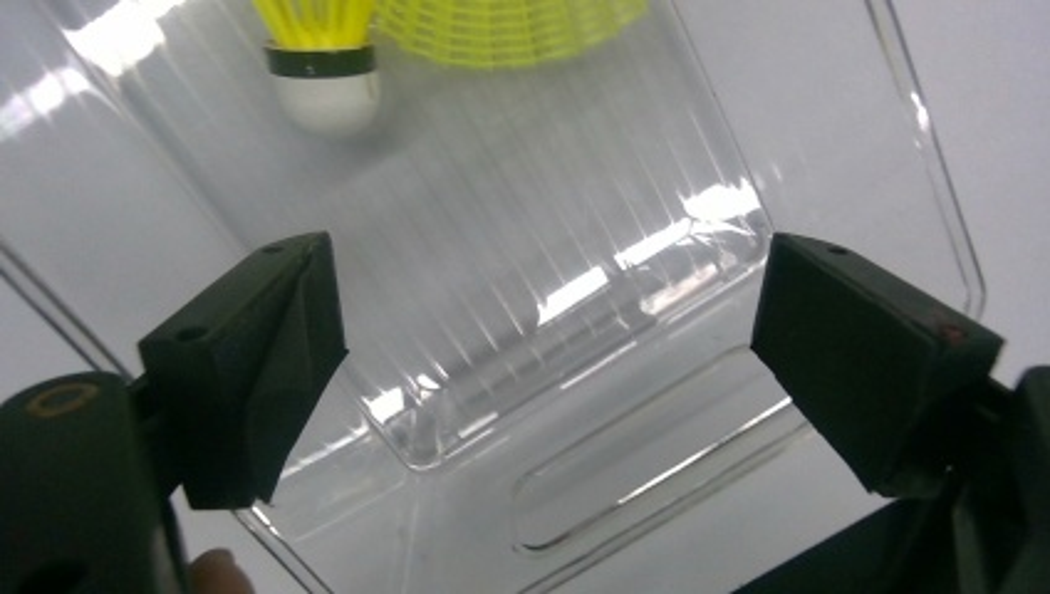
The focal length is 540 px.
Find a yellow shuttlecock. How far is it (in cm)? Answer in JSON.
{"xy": [318, 50], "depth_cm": 12.7}
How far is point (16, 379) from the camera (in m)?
0.168
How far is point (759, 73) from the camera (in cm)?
17.2
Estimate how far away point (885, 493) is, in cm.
7.9
